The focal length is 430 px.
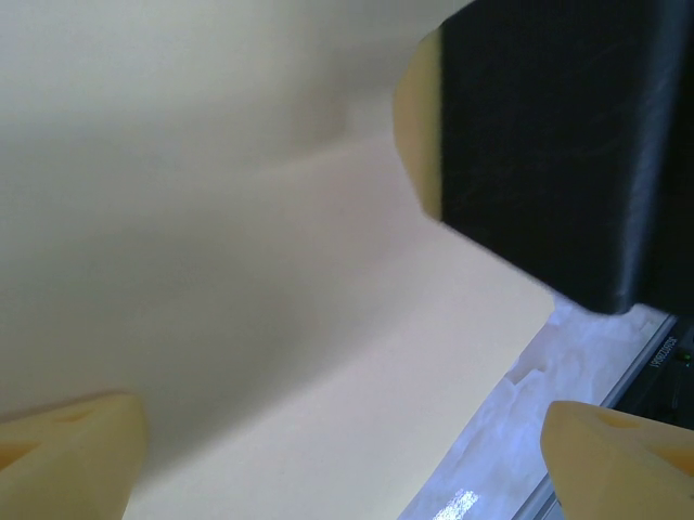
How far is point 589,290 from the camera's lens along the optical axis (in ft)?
0.210

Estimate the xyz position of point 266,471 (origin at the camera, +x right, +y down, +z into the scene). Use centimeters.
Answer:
(-2.0, 5.7, 11.7)

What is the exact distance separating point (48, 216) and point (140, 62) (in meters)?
0.037

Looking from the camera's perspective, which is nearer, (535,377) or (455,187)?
(455,187)

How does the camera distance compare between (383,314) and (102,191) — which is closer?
(102,191)

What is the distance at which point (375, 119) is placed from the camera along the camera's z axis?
129mm

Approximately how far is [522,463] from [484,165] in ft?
0.620

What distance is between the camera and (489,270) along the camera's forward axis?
17.3 centimetres

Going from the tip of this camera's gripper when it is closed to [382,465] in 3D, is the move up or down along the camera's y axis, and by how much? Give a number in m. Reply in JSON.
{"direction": "down", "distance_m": 0.035}

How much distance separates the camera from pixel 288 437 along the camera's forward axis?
121 millimetres

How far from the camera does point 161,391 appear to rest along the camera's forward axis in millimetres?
98

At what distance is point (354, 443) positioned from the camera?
0.136m

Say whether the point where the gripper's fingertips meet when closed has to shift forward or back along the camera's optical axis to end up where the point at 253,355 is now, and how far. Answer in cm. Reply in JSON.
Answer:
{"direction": "forward", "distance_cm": 1.8}

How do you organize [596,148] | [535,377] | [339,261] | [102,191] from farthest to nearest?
[535,377]
[339,261]
[102,191]
[596,148]

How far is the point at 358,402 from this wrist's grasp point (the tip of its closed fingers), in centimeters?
4.3

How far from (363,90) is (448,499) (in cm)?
15.7

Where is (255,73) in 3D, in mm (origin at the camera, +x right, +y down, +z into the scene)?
(-21, -47, 104)

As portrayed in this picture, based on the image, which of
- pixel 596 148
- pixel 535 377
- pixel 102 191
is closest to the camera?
pixel 596 148

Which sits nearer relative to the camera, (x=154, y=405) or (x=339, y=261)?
(x=154, y=405)

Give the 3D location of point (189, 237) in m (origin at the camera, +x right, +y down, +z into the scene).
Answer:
(-0.035, -0.006, 0.098)

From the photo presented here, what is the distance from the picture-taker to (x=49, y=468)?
0.214 ft

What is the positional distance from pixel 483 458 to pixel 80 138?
186mm

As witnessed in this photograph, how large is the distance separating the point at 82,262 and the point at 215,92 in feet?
0.156

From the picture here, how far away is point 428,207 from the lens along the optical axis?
0.080 meters

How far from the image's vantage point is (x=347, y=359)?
0.431ft

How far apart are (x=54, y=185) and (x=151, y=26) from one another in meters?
0.039

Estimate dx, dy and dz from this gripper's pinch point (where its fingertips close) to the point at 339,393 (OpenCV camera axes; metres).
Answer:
(-0.001, 0.006, 0.037)
